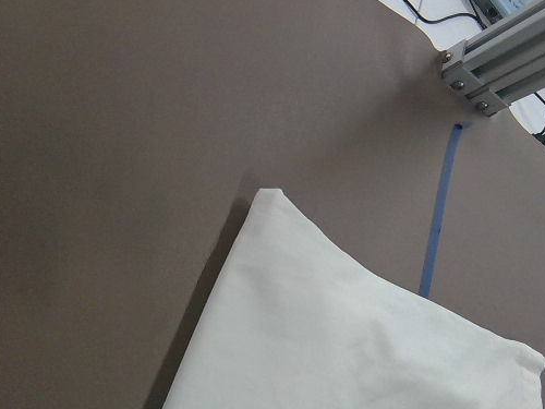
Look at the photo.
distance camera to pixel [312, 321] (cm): 31
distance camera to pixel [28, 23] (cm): 27
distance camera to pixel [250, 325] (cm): 28
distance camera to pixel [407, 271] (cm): 36
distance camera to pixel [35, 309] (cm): 23
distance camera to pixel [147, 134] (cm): 28
